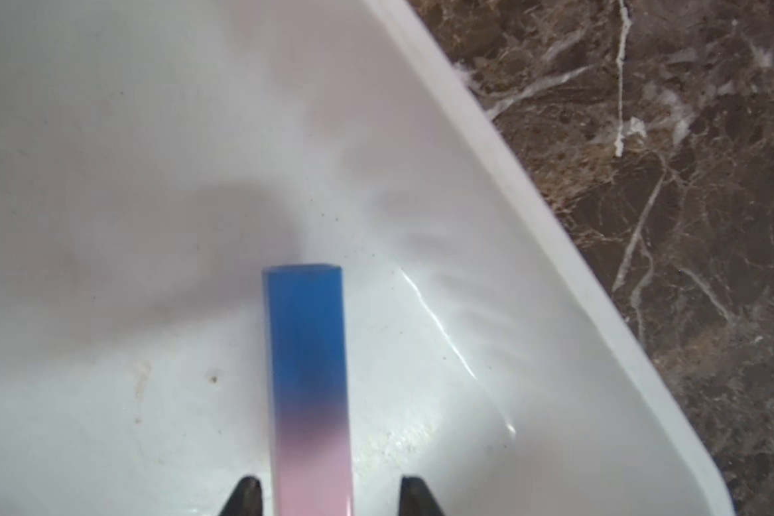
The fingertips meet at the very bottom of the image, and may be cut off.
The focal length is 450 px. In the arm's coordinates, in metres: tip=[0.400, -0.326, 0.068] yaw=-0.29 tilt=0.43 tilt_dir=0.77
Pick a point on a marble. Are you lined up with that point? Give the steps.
Marble: at (706, 23)
Spot straight below the gripper: (317, 457)
Offset right in the picture ≈ 0.150 m
Offset up in the picture ≈ 0.119 m
Picture right, in the arm's axes = (cos(yaw), sin(yaw)) = (cos(-0.29), sin(-0.29)) = (0.958, -0.286)
Picture up, in the arm's axes = (-sin(yaw), cos(yaw)) = (0.286, 0.958)
Move = offset right · picture right + offset up · picture up = 0.150 · (0.958, -0.286) + 0.119 · (0.286, 0.958) = (0.178, 0.071) m
New position = tip + move = (0.400, -0.326) + (0.178, 0.071) = (0.578, -0.255) m
Length of the move = √(0.178² + 0.071²) = 0.192 m
Lined up (within 0.02 m)? 0.192 ≥ 0.02, so no
